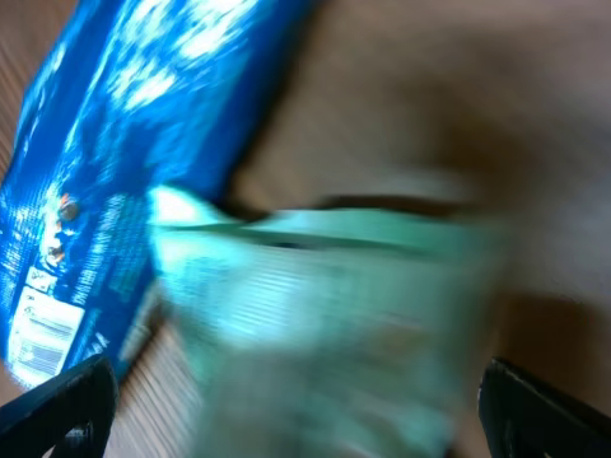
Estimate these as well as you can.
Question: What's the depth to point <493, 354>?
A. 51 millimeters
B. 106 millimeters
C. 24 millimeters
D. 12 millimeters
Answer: B.

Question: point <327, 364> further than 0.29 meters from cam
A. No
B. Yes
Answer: A.

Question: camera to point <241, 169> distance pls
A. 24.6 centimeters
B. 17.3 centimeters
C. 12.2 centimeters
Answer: C.

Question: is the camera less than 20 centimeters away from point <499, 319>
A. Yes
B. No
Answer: A.

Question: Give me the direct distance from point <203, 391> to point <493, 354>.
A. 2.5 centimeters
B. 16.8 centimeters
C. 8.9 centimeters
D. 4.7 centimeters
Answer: C.

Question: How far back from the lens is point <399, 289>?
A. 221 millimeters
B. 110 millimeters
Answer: B.

